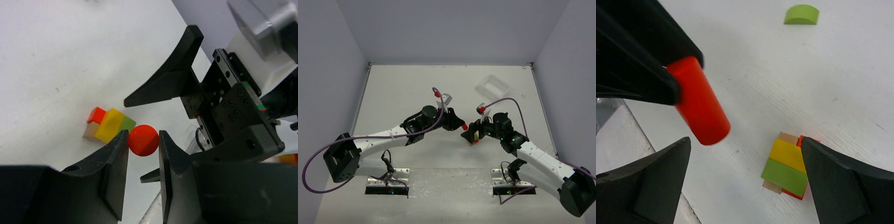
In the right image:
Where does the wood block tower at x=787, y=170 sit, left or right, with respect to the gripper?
right
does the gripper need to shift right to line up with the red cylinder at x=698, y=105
No.
